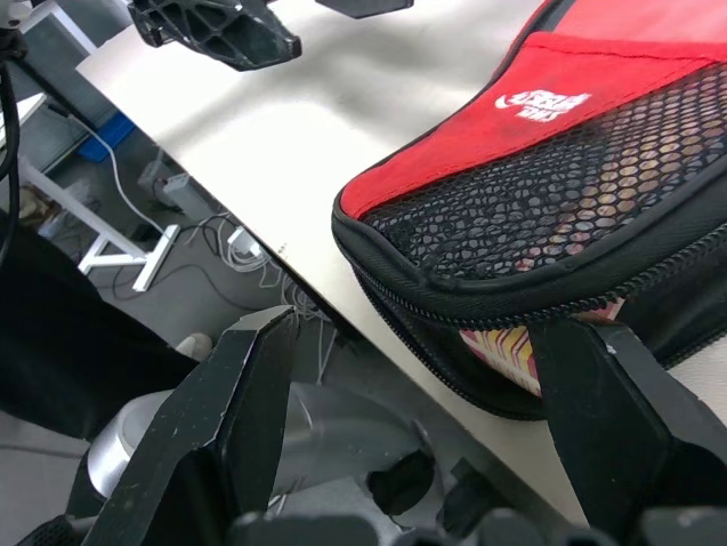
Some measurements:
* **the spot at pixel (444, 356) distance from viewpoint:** 0.144 metres
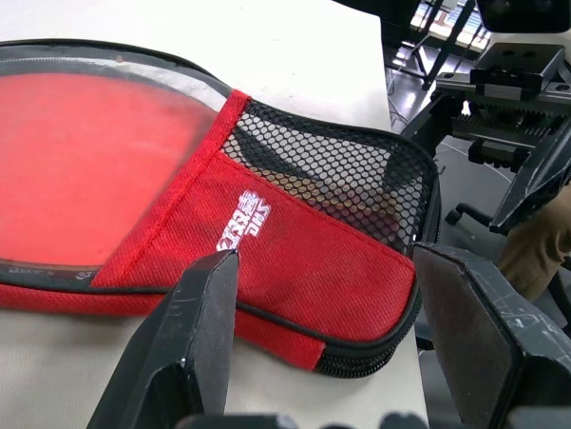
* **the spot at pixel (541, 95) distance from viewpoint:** 0.173 metres
